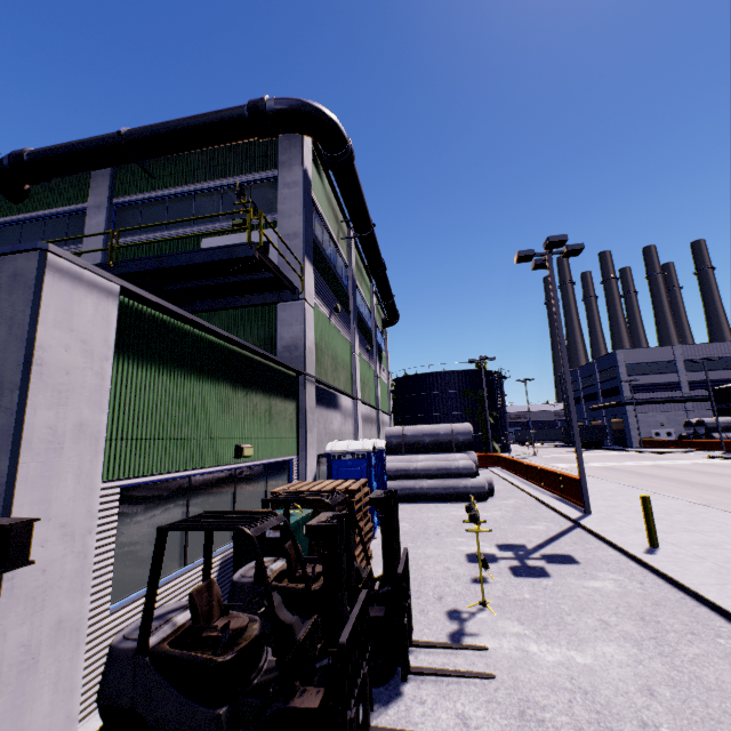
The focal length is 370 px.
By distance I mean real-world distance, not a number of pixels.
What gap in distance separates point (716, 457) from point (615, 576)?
3705 centimetres

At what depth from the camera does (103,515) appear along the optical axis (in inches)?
176

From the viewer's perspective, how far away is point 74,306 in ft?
13.3

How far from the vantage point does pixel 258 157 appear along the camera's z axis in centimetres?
1367

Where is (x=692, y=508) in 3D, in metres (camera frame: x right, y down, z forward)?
(11.36, 4.98, 12.69)

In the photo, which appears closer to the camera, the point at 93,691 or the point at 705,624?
the point at 93,691

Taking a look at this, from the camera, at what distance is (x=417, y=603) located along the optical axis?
6723 mm

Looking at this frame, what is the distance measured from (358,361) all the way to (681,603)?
51.7ft

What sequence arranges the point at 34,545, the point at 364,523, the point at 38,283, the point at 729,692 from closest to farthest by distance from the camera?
the point at 34,545, the point at 38,283, the point at 729,692, the point at 364,523

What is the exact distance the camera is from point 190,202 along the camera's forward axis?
46.0 ft

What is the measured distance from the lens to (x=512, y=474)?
83.5 ft

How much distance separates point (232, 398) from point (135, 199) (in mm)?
11735

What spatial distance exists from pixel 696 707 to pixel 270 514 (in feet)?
16.8

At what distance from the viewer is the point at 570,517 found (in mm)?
12281

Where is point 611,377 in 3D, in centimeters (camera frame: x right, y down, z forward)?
(4064, 198, 6034)

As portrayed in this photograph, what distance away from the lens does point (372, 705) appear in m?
4.00

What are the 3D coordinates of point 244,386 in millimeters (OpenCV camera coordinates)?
(-2676, 469, 8117)

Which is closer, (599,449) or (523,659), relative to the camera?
(523,659)

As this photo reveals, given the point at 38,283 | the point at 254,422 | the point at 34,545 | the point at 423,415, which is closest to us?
the point at 34,545

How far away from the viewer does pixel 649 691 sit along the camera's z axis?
423cm

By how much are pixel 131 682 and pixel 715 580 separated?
9.38m

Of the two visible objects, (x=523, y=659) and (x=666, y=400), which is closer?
(x=523, y=659)

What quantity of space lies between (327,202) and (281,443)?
11996 mm
